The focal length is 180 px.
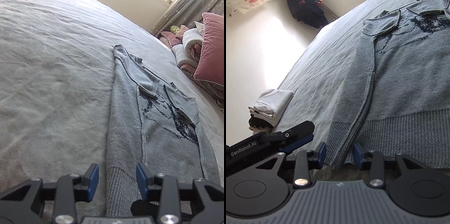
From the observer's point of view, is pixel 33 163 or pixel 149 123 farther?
pixel 149 123

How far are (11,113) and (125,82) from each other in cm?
26.7

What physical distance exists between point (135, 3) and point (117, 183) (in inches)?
104.57

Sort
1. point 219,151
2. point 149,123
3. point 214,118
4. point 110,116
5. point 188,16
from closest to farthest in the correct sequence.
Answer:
point 110,116, point 149,123, point 219,151, point 214,118, point 188,16

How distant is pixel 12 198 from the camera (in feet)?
0.236

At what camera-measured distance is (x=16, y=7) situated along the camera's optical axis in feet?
1.308

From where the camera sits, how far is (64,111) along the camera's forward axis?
23.6 centimetres

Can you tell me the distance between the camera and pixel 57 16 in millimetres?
508

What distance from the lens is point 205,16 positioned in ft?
3.586

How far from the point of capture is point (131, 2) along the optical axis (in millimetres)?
2246

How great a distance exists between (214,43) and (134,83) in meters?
0.837

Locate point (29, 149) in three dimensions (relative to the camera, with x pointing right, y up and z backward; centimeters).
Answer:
(-8.3, -3.6, -16.5)

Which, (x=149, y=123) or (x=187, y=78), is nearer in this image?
(x=149, y=123)

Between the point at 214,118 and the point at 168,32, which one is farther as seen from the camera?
the point at 168,32

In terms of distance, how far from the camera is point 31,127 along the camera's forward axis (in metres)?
0.186

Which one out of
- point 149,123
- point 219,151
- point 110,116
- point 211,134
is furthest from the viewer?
point 211,134

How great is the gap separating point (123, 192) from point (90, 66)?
26.9cm

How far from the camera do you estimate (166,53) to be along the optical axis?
1.226m

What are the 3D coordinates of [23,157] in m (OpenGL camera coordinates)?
(-0.085, -0.042, -0.155)

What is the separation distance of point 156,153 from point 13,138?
0.218 m

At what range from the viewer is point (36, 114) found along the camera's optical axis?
0.203 m

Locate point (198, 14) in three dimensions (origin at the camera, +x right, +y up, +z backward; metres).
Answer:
(1.233, 1.438, -2.120)

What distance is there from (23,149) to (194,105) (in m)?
0.577
